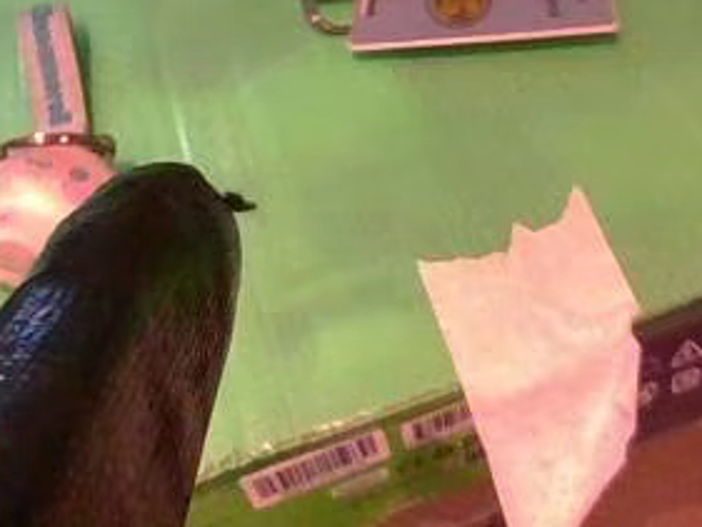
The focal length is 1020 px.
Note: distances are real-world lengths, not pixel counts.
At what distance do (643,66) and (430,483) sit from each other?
130 mm

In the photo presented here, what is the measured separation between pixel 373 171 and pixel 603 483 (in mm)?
100

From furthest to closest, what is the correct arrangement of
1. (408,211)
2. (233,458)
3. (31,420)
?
(408,211), (233,458), (31,420)

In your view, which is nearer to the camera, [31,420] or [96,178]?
[31,420]

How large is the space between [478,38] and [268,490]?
0.141 meters

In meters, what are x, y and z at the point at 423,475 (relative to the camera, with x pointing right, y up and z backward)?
(0.018, -0.050, -0.249)

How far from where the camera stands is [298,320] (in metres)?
0.244

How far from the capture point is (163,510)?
82mm

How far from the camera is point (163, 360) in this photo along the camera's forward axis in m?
0.081

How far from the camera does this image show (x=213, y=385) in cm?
9.5

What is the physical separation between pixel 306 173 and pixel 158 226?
18.8 cm

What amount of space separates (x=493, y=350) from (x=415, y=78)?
0.316ft

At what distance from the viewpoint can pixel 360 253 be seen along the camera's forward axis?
254 mm

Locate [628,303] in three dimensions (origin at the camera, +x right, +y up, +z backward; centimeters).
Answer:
(6.5, -0.9, -23.2)

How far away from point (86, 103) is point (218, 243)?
8.97 inches

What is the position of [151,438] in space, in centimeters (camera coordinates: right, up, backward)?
(-1.4, -1.2, -7.9)

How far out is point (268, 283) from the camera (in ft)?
0.828

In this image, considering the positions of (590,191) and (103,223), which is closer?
(103,223)

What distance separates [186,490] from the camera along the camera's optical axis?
0.087 meters

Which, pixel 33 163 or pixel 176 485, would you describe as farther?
pixel 33 163

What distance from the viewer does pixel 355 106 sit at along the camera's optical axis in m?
0.289

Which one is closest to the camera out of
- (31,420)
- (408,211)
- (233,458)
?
(31,420)

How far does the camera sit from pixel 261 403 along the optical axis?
231 millimetres
